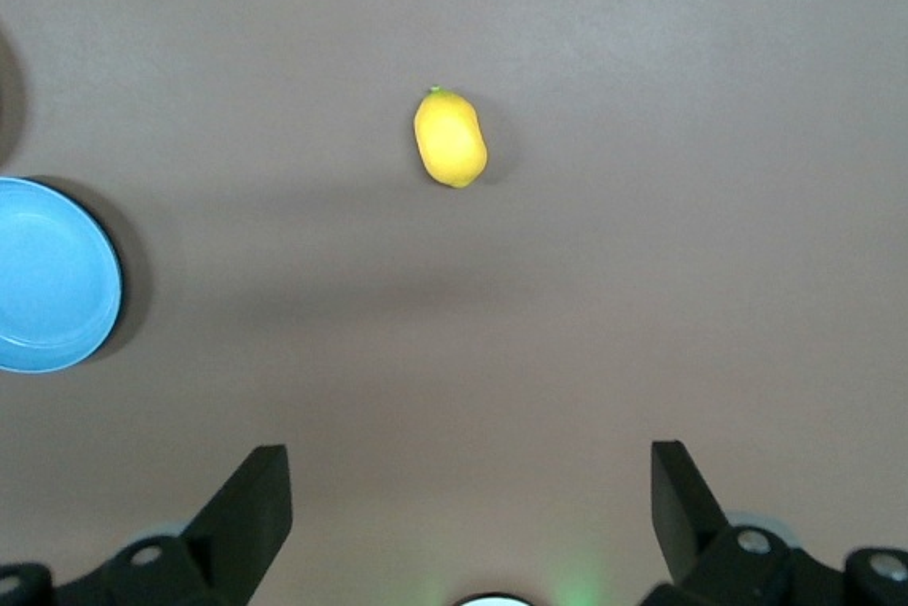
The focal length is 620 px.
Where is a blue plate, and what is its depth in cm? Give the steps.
Position in the image: (61, 288)
Endpoints: (61, 194), (61, 368)
Size in the image = 368 - 194 = 174 px
Physical size ~ 17.8 cm
Distance from the camera = focal length * physical size / size in the image = 620 * 17.8 / 174 = 63.4 cm
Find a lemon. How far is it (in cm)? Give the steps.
Position in the image: (450, 140)
Endpoints: (434, 88), (463, 186)
Size in the image = sqrt((463 - 434)**2 + (186 - 88)**2) = 102 px
Physical size ~ 8.9 cm
Distance from the camera = focal length * physical size / size in the image = 620 * 8.9 / 102 = 54.1 cm
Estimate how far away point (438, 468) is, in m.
0.661
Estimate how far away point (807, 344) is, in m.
0.627
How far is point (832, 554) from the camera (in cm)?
68.2
